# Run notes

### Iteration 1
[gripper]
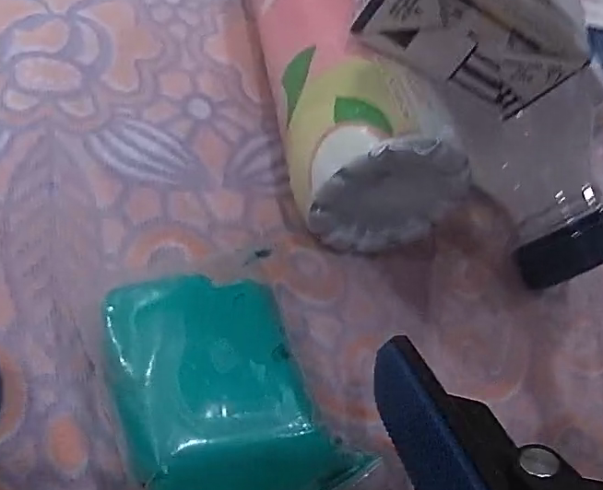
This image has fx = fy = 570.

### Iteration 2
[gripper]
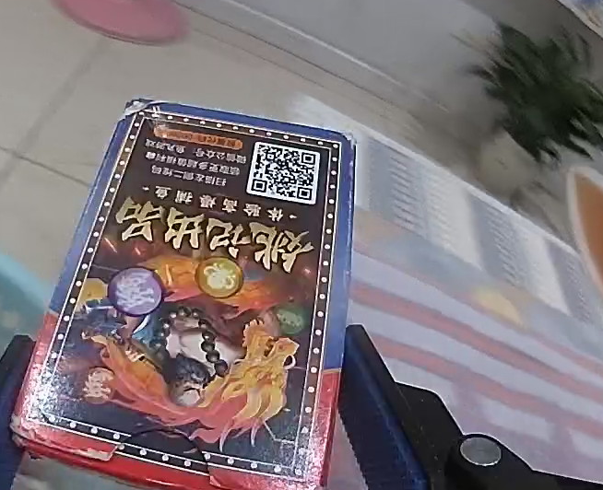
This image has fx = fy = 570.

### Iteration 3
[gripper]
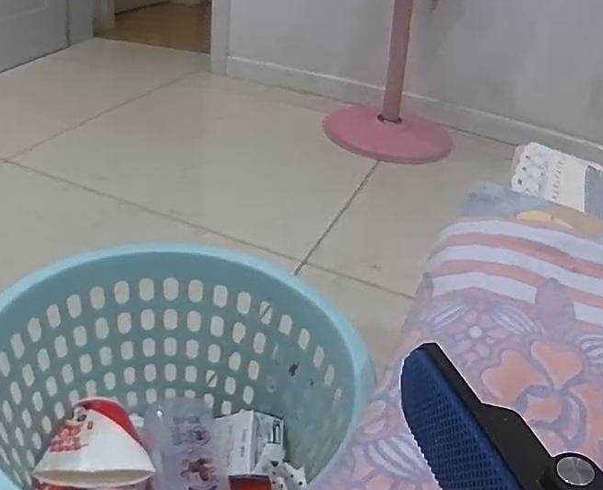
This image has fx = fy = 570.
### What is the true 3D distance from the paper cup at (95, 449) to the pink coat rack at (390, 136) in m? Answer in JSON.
{"value_m": 1.293}

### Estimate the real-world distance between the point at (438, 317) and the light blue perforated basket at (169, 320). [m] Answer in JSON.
{"value_m": 0.243}

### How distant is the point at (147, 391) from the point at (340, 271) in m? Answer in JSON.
{"value_m": 0.584}

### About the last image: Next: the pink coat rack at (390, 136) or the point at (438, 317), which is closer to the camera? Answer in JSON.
{"value": "point at (438, 317)"}

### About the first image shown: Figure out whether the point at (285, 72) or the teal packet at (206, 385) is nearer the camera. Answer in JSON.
{"value": "teal packet at (206, 385)"}

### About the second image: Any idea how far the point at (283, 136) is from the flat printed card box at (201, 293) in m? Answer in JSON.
{"value_m": 0.043}

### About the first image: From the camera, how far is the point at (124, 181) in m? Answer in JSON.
{"value_m": 0.155}

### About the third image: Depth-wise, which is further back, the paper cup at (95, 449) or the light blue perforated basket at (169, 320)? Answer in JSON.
{"value": "light blue perforated basket"}

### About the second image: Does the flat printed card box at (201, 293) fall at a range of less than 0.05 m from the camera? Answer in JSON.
{"value": false}

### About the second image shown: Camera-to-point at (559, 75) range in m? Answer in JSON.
{"value_m": 1.447}

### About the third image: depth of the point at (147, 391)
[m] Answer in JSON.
{"value_m": 0.507}

